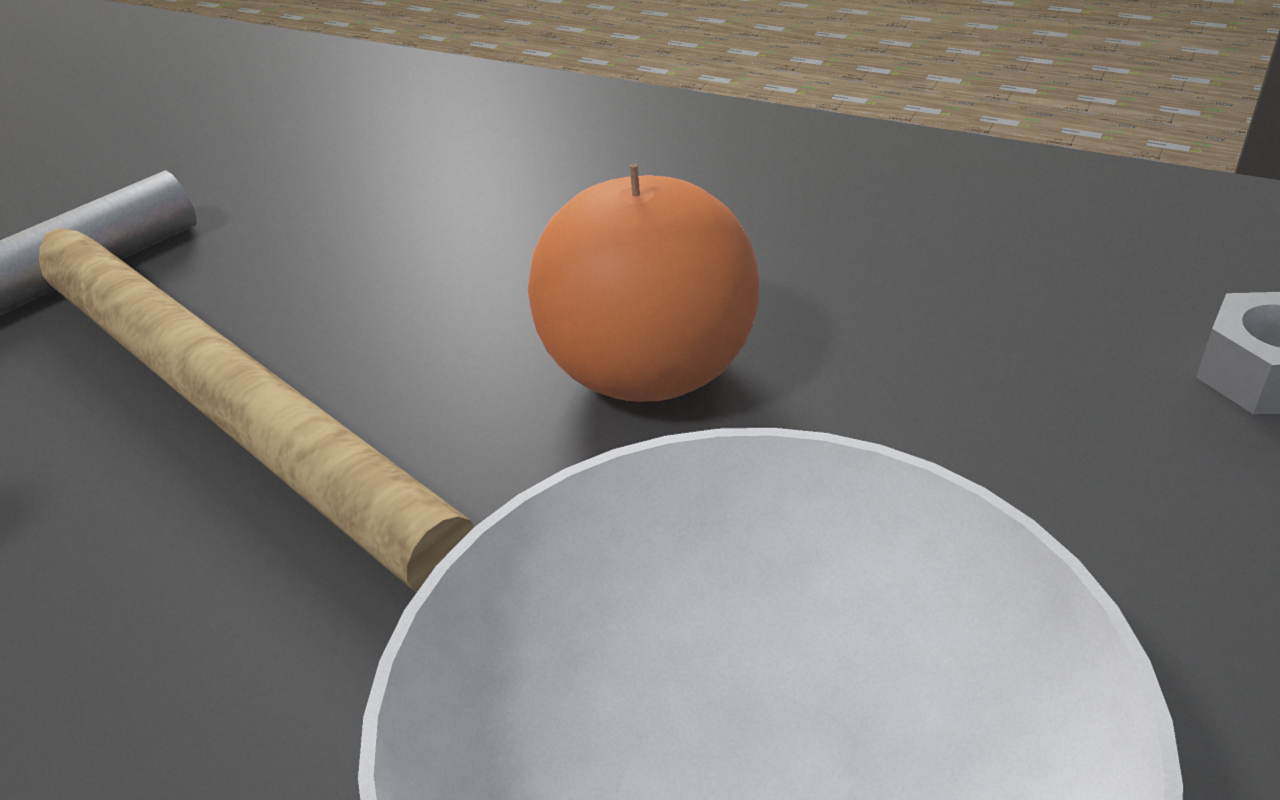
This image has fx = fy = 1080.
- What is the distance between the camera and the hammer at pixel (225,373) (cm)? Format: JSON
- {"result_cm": 35.7}
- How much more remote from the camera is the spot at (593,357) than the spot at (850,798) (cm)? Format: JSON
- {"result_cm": 8.5}
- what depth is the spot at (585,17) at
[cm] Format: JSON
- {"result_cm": 309.4}
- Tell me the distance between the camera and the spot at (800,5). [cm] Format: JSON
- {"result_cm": 304.7}
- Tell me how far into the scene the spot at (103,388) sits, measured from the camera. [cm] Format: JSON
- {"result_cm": 39.8}
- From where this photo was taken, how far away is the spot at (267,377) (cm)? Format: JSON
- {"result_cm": 35.7}
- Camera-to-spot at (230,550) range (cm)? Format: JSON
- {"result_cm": 33.0}
